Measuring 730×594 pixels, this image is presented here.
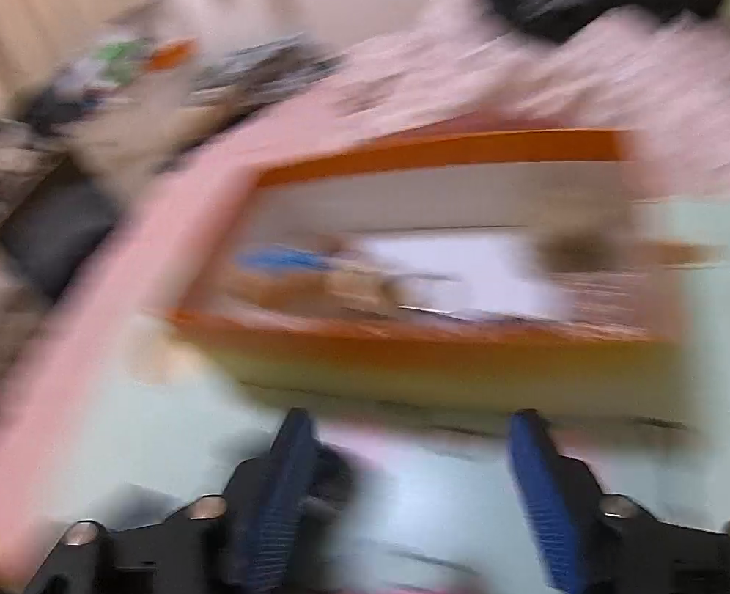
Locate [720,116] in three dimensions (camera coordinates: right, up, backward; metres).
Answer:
(0.457, 0.244, -0.418)

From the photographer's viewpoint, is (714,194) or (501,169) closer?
(501,169)

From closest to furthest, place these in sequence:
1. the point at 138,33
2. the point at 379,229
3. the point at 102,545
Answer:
the point at 102,545 < the point at 379,229 < the point at 138,33

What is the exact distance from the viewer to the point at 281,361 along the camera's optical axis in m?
0.214

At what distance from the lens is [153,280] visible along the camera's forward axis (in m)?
0.857

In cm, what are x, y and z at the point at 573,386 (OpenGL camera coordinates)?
(8.1, -3.5, -16.1)

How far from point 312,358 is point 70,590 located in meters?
0.152

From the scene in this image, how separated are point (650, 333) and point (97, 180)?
1.970 metres

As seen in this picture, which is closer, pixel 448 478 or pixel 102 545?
pixel 102 545

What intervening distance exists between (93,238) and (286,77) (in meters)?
0.965

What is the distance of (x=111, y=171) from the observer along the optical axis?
1427 millimetres

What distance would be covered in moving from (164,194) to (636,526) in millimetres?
1347

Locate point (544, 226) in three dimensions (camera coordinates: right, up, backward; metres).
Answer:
(0.089, 0.036, -0.212)

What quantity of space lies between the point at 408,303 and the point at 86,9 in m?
1.890

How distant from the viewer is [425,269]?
26.4 centimetres

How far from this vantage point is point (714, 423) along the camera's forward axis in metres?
0.144

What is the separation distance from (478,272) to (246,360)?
136 mm

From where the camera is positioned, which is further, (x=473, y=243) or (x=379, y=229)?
(x=379, y=229)

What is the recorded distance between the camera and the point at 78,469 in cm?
27.4

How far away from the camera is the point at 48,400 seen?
0.737 metres

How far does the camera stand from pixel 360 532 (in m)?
0.179

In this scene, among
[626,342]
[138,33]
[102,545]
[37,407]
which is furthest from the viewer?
[138,33]

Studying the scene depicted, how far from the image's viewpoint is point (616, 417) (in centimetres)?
16.8
